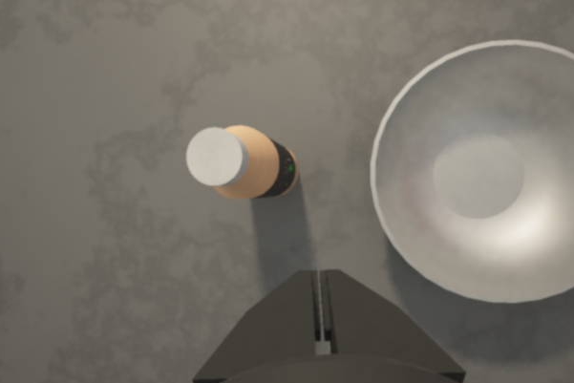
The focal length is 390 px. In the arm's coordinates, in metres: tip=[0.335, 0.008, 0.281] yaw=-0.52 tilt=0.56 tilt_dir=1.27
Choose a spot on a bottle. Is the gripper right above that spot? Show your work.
Bottle: pixel (243, 162)
Going straight down, the gripper lands at: (342, 225)
Offset right in the picture ≈ -0.045 m
Offset up in the picture ≈ 0.046 m
Picture right, in the arm's axes = (cos(yaw), sin(yaw)) = (cos(-0.52), sin(-0.52)) = (0.868, -0.497)
Picture up, in the arm's axes = (-sin(yaw), cos(yaw)) = (0.497, 0.868)
Move = offset right · picture right + offset up · picture up = -0.045 · (0.868, -0.497) + 0.046 · (0.497, 0.868) = (-0.016, 0.062) m
Target = tip + move = (0.335, 0.008) + (-0.016, 0.062) = (0.319, 0.070) m
Distance to move = √((-0.016)² + 0.062²) = 0.064 m
Lined up (within 0.02 m)? 0.064 ≥ 0.02, so no
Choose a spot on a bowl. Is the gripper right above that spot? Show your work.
Bowl: pixel (498, 171)
Going straight down, the gripper lands at: (342, 225)
Offset right in the picture ≈ 0.125 m
Offset up in the picture ≈ 0.042 m
Picture right, in the arm's axes = (cos(yaw), sin(yaw)) = (cos(-0.52), sin(-0.52)) = (0.868, -0.497)
Picture up, in the arm's axes = (-sin(yaw), cos(yaw)) = (0.497, 0.868)
Move = offset right · picture right + offset up · picture up = 0.125 · (0.868, -0.497) + 0.042 · (0.497, 0.868) = (0.129, -0.026) m
Target = tip + move = (0.335, 0.008) + (0.129, -0.026) = (0.464, -0.018) m
Distance to move = √(0.129² + (-0.026)²) = 0.132 m
Lined up (within 0.02 m)? 0.132 ≥ 0.02, so no
